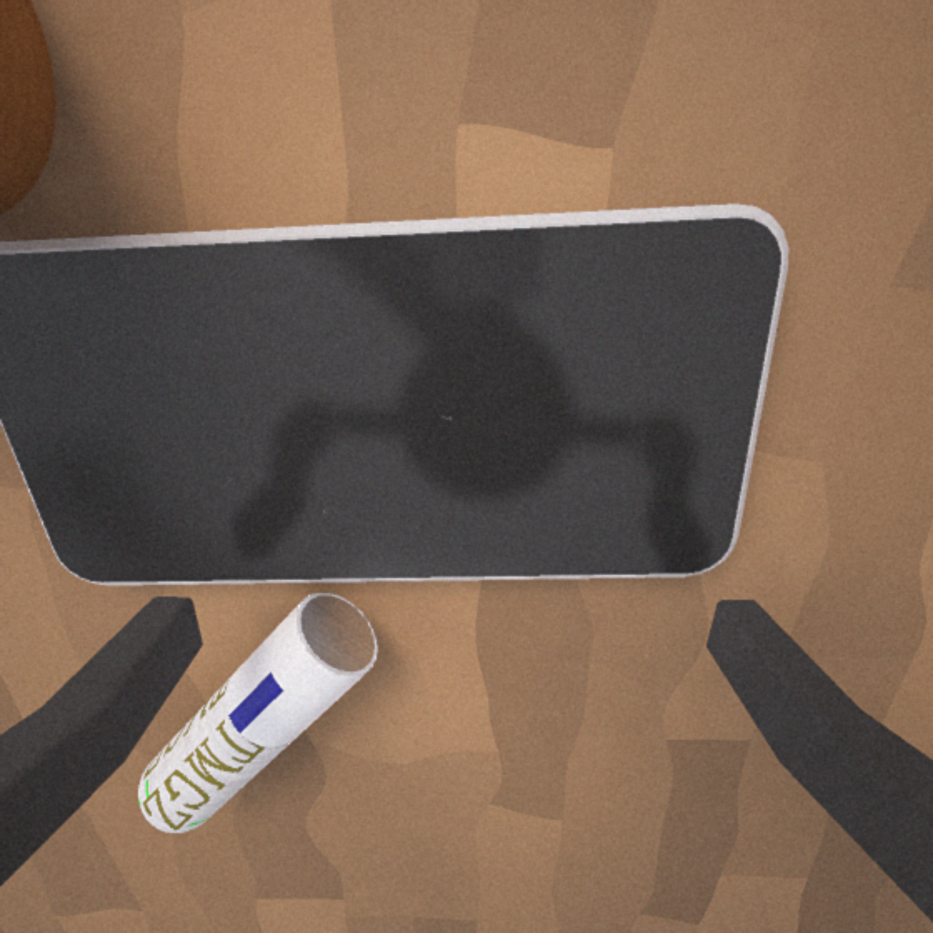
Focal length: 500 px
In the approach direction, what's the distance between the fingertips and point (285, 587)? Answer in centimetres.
Estimated 2.3 cm.

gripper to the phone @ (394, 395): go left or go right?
I'm going with left.

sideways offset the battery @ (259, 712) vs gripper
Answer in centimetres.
Looks like 4.2 cm to the left.

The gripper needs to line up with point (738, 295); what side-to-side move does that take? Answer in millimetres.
Something like 47 mm to the right.

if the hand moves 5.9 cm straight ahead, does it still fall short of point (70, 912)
no

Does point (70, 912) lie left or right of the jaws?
Left.

